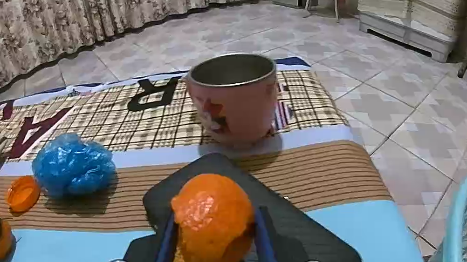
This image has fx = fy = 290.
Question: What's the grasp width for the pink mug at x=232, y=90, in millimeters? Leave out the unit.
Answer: 71

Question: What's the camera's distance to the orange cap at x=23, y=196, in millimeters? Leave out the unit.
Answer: 237

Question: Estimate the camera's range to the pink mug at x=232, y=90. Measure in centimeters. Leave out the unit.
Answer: 22.2

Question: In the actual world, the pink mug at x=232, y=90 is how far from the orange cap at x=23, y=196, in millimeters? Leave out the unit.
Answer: 227

